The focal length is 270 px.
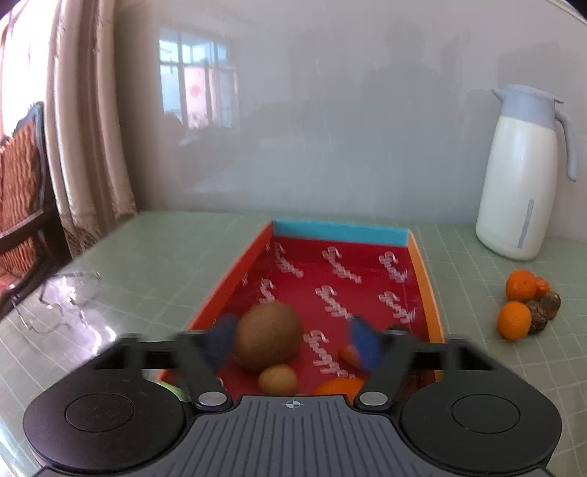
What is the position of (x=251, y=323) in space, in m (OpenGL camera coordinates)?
(-0.030, -0.051, -0.194)

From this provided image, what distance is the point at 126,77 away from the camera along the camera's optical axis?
458mm

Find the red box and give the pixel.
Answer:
(427, 286)

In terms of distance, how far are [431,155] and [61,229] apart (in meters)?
0.852

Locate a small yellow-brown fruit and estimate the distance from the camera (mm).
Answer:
(277,379), 172 mm

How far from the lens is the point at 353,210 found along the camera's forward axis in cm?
49.0

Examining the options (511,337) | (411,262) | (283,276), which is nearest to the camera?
(511,337)

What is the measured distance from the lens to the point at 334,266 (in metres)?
0.329

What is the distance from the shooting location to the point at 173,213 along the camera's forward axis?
0.534 metres

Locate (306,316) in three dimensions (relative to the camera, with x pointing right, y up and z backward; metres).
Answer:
(0.013, -0.060, -0.258)

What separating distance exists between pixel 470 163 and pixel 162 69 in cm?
63.3

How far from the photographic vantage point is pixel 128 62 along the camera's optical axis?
1.443 ft

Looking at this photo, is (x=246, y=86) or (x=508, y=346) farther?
(x=246, y=86)

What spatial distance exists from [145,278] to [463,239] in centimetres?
47.8

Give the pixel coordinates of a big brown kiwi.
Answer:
(269, 337)

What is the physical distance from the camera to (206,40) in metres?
0.395

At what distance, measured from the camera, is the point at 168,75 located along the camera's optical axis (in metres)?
0.443

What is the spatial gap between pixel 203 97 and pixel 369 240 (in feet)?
1.376

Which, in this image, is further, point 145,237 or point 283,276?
point 145,237

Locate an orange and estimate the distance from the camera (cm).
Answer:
(339,386), 15.1 cm

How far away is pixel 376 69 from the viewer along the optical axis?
1.190 feet
